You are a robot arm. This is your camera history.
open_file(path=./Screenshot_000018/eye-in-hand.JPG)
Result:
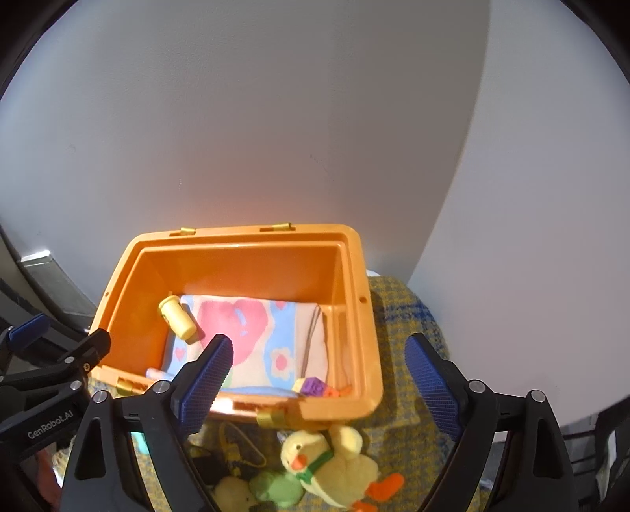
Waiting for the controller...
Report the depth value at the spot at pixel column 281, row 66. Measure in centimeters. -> 18.1 cm, roughly.
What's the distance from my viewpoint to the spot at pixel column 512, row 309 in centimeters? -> Depth: 21.6 cm.
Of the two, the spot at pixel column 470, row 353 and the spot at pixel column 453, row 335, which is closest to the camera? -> The spot at pixel column 470, row 353 is closest.
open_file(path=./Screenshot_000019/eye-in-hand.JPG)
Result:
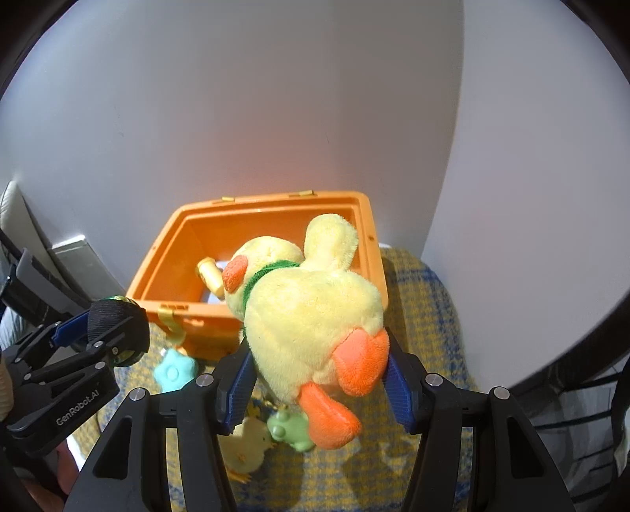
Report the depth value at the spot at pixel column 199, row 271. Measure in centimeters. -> The spot at pixel column 199, row 271 sits about 37.4 cm away.
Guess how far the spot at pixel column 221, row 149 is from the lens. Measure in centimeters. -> Approximately 34.1 cm.
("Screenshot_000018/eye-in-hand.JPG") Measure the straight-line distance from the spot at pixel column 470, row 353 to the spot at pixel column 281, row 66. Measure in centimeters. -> Roughly 43.2 cm.
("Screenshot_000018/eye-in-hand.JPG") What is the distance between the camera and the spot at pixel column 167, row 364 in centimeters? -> Roughly 25.8 cm from the viewpoint.
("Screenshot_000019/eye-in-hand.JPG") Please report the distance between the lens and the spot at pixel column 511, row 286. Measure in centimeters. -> About 23.0 cm from the camera.
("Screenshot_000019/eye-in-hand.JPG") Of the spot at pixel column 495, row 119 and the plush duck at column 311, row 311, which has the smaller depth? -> Looks like the plush duck at column 311, row 311.
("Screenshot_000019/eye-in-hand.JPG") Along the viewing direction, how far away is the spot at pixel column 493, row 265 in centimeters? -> Estimated at 27.2 cm.
